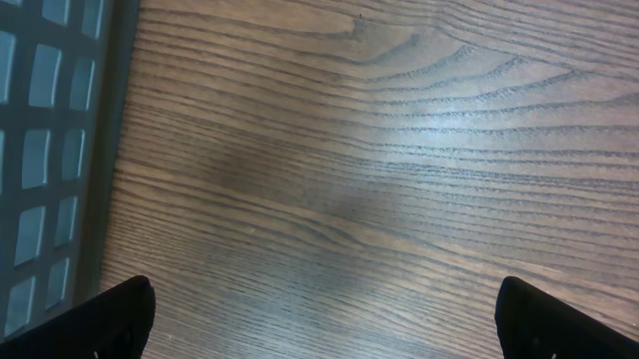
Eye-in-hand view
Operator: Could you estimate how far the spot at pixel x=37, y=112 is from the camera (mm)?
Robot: ~138 mm
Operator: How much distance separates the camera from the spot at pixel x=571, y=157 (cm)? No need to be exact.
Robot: ~19 cm
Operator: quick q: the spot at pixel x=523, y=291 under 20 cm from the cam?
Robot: yes
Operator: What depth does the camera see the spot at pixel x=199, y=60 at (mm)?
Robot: ~206 mm
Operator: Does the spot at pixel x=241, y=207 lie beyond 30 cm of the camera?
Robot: no
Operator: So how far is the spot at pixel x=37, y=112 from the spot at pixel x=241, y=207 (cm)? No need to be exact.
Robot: ~11 cm
